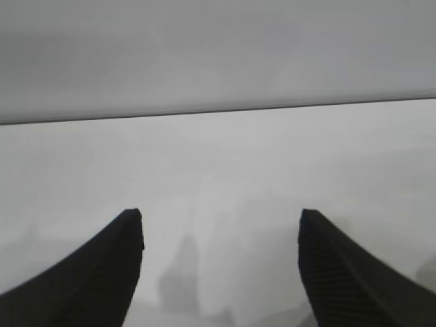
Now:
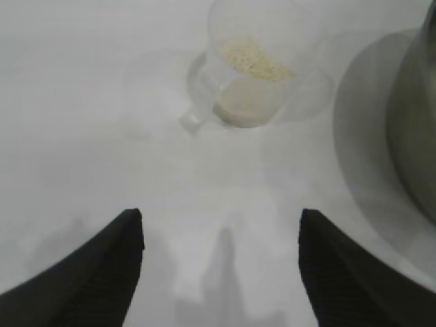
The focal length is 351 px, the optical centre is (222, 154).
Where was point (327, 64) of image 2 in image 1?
out of view
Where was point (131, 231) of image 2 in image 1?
on the gripper
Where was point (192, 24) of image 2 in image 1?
out of view
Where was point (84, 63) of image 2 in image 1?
out of view
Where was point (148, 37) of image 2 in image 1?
out of view
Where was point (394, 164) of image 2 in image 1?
out of view
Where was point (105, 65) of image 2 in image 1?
out of view
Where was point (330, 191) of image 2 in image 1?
out of view
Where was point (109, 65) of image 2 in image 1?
out of view
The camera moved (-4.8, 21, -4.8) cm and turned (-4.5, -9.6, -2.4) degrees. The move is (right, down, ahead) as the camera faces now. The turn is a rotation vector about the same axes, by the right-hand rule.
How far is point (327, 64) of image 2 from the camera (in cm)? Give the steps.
Match in image 1: out of view, so can't triangulate
Depth by eye ≈ 29.4 cm
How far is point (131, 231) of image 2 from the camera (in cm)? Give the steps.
Match in image 1: it moves with the camera, so can't triangulate
Depth by eye ≈ 10.7 cm
